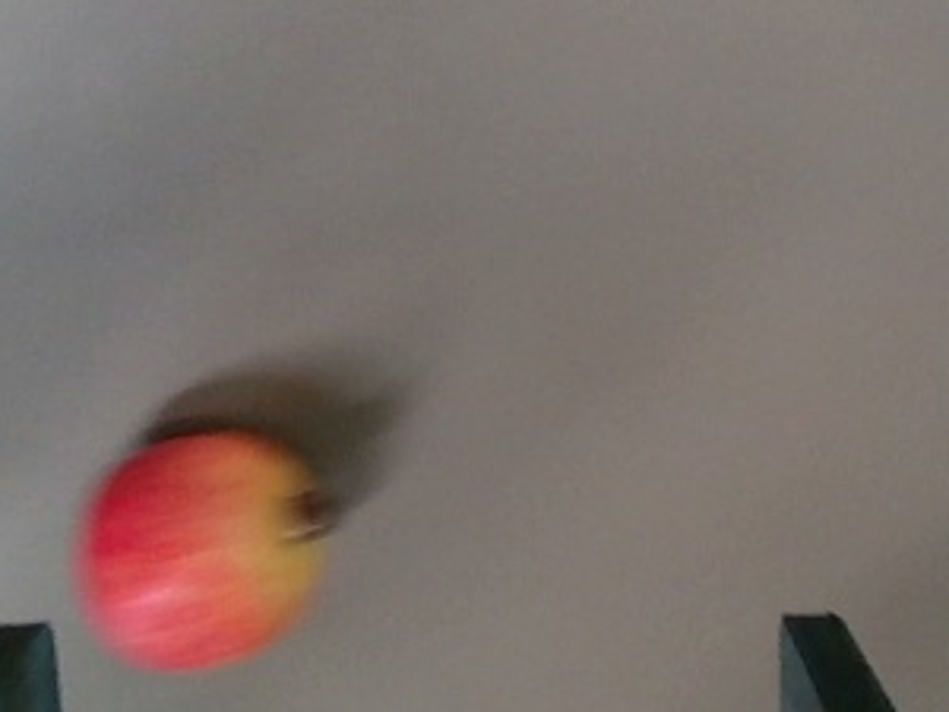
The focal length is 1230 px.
Prompt: Width across the red fruit, please. Tell me briefly.
Response: 3.1 inches or so.

Prompt: Can you tell how far the red fruit is from the camera? Tell me briefly.
Response: Estimated at 15.4 inches.

